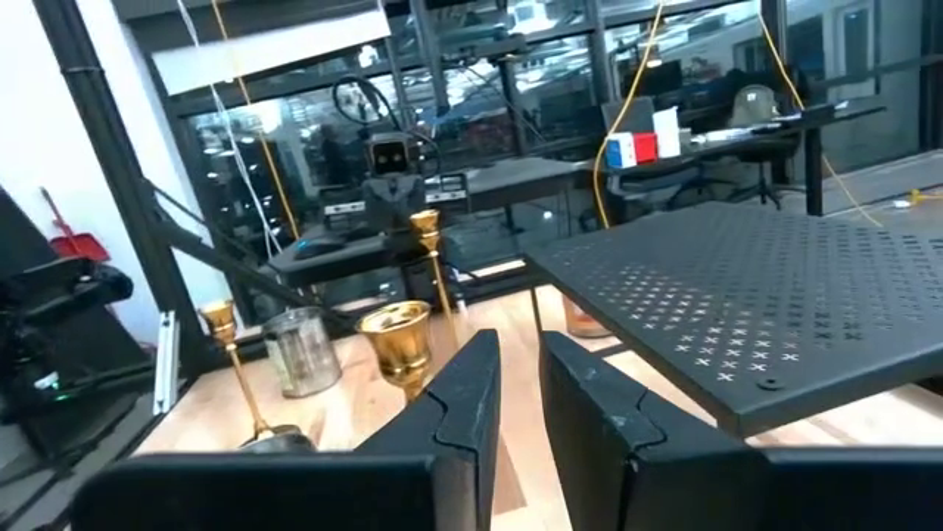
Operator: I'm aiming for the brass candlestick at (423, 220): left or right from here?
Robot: Left
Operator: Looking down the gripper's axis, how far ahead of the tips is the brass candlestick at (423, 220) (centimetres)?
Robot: Approximately 40.7 cm
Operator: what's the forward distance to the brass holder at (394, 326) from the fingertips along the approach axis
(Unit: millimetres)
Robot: Approximately 89 mm
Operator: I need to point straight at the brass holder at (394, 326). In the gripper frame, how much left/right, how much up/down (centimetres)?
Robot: 4.9 cm to the left, 4.2 cm down
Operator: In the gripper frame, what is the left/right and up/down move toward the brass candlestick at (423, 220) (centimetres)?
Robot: 7.4 cm to the left, 8.0 cm down
